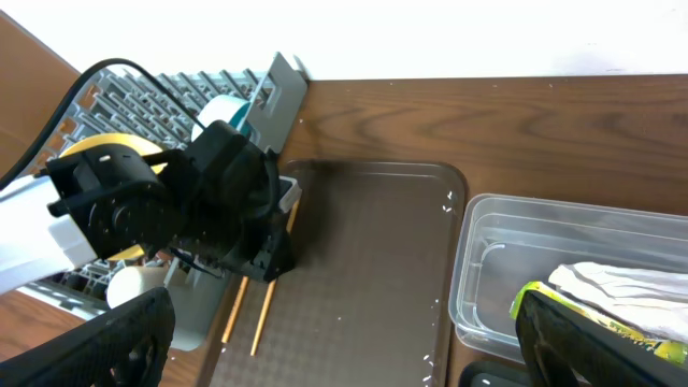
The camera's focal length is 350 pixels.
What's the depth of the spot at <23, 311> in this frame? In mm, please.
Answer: 618 mm
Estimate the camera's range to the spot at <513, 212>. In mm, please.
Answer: 355 mm
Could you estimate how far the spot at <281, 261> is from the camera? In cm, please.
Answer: 44.0 cm
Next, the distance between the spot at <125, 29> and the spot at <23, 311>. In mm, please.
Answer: 557 mm
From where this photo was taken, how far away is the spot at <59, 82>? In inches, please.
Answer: 33.6 in
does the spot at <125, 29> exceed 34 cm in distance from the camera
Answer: yes
